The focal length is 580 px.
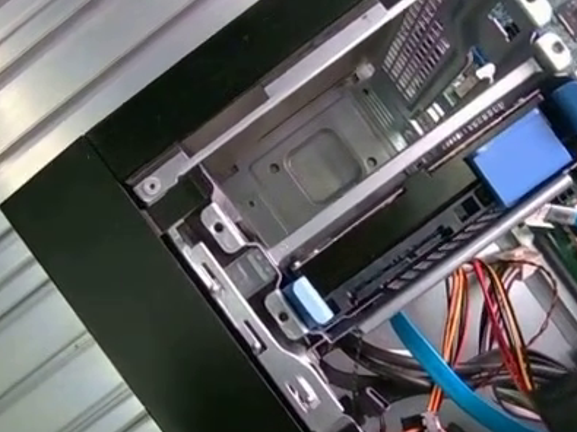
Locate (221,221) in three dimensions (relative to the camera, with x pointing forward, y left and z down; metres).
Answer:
(0.190, 0.022, 0.002)

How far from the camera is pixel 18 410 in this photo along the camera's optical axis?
34.3 cm

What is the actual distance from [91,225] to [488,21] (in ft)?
0.504

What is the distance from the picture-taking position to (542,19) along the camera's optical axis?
19.3cm

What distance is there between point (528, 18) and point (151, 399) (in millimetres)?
170

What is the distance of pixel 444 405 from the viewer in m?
0.338

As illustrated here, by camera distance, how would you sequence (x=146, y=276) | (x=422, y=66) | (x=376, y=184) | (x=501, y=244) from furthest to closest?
(x=501, y=244)
(x=422, y=66)
(x=376, y=184)
(x=146, y=276)

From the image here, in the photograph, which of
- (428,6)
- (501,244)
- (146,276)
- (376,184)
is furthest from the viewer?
(501,244)

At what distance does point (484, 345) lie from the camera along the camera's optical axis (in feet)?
1.005

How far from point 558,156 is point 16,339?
0.315 meters

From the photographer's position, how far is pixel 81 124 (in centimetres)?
35.6

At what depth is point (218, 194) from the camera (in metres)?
0.201

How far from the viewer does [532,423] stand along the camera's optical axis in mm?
321

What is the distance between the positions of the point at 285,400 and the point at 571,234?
0.731 ft

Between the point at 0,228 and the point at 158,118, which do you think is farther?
the point at 0,228

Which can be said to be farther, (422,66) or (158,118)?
(422,66)

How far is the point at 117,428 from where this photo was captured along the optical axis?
1.122ft

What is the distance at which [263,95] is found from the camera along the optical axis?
0.600ft

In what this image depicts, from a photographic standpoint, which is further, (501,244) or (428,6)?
(501,244)

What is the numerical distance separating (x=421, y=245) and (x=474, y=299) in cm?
14.6

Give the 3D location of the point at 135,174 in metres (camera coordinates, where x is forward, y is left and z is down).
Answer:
(0.179, 0.048, -0.013)

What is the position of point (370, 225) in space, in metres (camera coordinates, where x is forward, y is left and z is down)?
(0.195, -0.027, 0.003)

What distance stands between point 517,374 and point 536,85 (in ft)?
0.459
